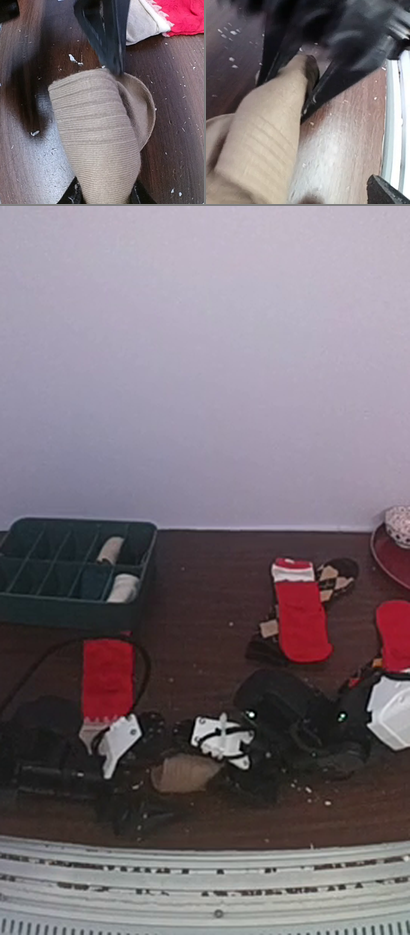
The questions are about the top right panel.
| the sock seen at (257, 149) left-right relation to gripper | left |
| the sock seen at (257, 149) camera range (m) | 0.09 |
